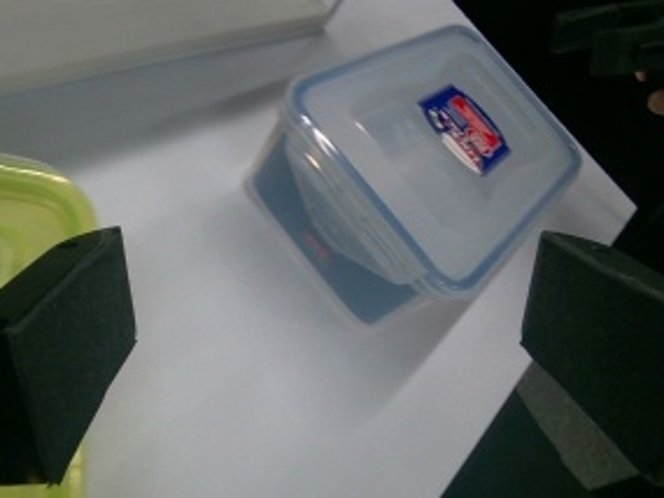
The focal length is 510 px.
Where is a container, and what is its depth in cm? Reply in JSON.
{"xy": [434, 157], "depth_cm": 24.3}
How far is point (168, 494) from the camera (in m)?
0.190
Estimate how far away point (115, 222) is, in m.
0.230
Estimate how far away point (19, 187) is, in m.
0.167
